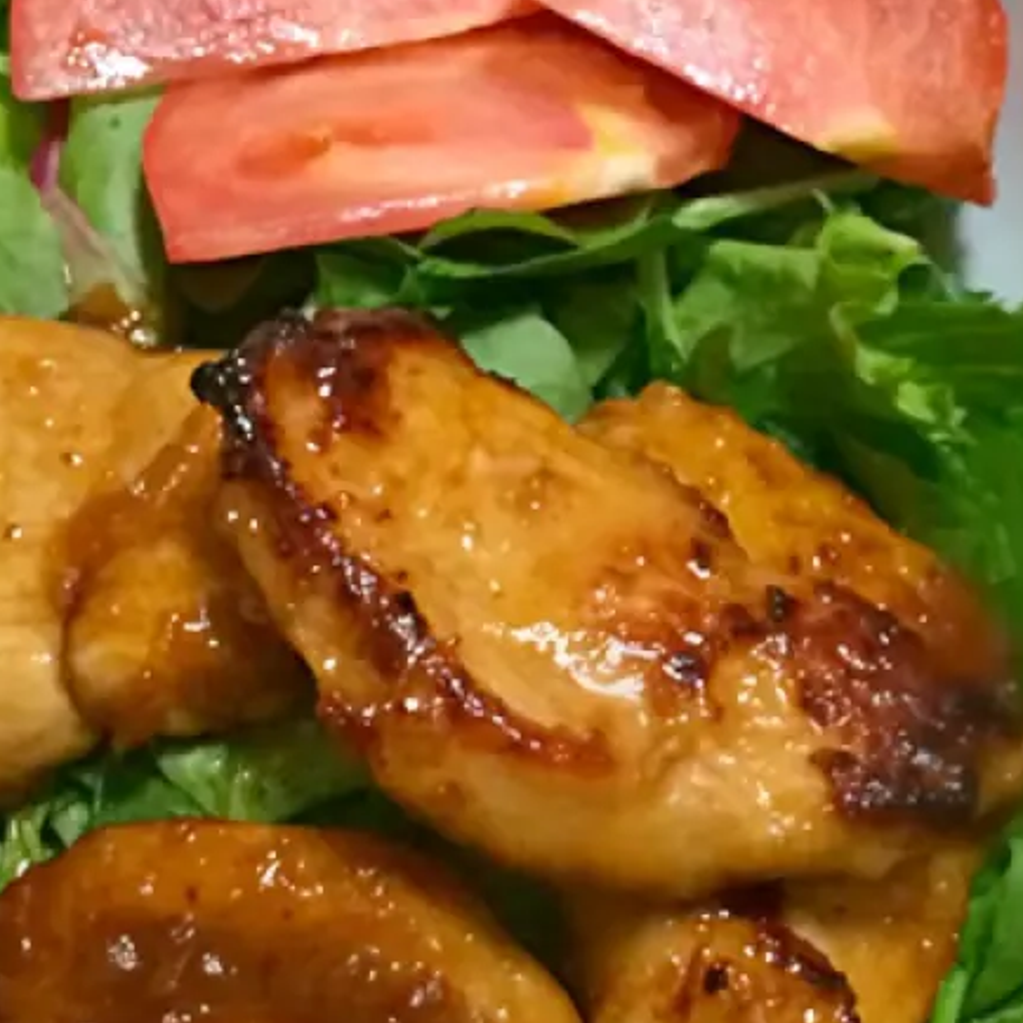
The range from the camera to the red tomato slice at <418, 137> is 49.0 centimetres.
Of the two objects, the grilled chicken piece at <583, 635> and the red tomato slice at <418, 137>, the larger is the grilled chicken piece.
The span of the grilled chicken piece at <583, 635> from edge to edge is 4.6 centimetres.
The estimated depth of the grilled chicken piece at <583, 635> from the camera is 43.8 centimetres.
